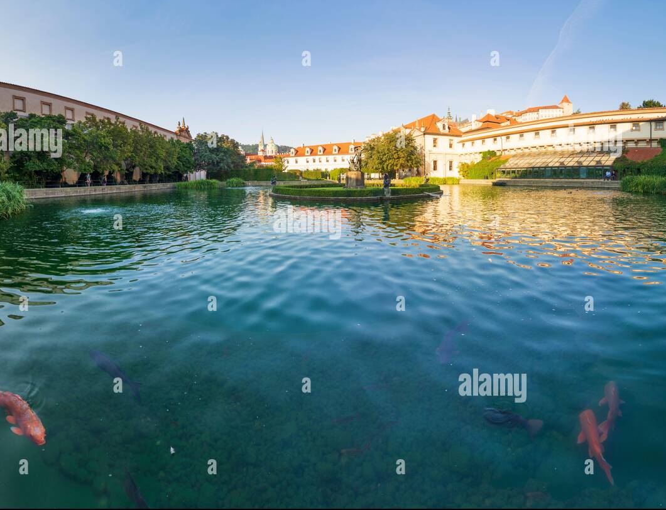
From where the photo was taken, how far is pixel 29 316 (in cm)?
730

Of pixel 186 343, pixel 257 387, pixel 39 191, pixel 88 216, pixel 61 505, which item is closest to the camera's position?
pixel 61 505

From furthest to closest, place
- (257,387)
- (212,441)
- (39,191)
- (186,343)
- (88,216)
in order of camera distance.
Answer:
(39,191), (88,216), (186,343), (257,387), (212,441)

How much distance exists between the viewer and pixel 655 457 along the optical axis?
4159mm

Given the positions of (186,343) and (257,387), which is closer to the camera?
(257,387)

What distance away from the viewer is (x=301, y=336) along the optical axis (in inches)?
263

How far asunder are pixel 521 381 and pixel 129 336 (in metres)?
5.94

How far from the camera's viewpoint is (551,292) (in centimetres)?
888

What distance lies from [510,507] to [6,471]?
4.71 meters

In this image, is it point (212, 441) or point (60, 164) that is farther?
point (60, 164)

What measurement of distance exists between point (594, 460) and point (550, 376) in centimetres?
153

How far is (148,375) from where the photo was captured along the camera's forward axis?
5.36 metres

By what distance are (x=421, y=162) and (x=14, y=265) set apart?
5547cm

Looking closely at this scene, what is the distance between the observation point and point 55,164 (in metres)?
36.1

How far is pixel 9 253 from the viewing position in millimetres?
12434

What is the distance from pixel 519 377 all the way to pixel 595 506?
201 centimetres

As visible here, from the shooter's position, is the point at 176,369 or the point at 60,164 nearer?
the point at 176,369

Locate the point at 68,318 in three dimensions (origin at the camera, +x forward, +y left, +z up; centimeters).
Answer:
(723, 497, -119)

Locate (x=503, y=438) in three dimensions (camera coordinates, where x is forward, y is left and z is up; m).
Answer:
(4.40, -1.80, -1.94)

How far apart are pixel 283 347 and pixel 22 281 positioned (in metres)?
7.70

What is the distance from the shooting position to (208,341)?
6398 mm

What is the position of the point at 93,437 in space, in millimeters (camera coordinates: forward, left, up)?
(4204, 2601, -1982)

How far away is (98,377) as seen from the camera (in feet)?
17.4
